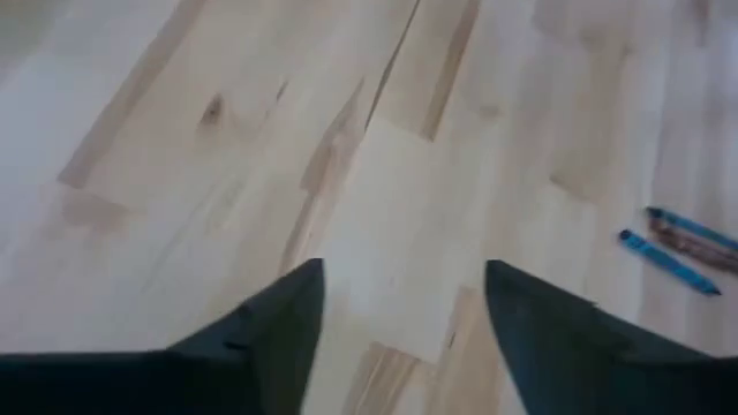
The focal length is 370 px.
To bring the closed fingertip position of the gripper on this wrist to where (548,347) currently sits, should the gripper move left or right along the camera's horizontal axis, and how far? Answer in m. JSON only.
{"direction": "right", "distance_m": 0.025}

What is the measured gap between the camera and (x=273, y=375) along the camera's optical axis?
0.220ft

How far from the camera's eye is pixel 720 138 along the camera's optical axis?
32.2 centimetres

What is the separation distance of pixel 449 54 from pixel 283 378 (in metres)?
0.250

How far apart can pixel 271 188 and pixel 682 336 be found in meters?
0.301

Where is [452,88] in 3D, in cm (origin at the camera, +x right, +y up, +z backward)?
(5.6, 8.5, -25.8)

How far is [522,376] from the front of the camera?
0.279 ft

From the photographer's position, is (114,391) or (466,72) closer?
(114,391)

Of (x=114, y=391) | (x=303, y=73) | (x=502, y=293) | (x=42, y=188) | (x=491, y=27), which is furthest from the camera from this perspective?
(x=491, y=27)

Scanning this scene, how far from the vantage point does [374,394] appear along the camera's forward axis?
0.656 ft

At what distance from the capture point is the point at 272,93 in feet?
0.731

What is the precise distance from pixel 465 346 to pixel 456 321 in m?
0.015

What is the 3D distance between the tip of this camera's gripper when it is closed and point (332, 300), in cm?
10.5

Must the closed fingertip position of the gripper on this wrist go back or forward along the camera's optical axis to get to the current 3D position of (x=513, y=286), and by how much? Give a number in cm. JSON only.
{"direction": "back", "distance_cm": 2.2}

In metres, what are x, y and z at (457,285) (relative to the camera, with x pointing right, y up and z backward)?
(0.051, -0.045, -0.227)

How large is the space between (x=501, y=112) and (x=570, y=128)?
5.9cm

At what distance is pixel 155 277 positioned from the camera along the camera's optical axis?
0.607 ft

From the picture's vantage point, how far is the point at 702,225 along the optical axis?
294mm

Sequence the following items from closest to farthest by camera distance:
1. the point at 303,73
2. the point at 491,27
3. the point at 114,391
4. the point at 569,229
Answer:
1. the point at 114,391
2. the point at 303,73
3. the point at 569,229
4. the point at 491,27

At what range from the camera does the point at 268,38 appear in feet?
0.754

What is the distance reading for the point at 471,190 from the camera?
24.4cm

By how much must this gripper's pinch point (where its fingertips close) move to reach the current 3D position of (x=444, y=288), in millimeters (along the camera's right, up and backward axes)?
(33, -28, -114)

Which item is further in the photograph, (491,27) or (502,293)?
(491,27)

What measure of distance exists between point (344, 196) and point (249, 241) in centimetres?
5.9

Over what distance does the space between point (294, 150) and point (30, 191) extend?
5.09 inches

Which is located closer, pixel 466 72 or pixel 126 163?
pixel 126 163

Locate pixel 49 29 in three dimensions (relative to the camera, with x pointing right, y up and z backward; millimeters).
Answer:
(-173, 97, -197)
